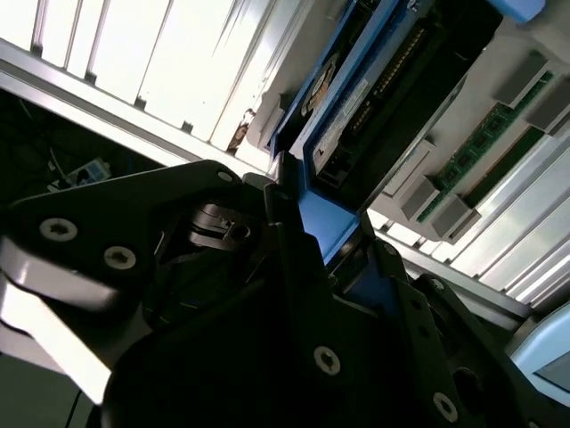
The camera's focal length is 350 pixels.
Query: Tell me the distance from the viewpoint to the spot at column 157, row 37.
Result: 25 cm.
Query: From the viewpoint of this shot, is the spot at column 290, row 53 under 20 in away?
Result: Yep.
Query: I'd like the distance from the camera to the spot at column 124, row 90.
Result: 27 cm.
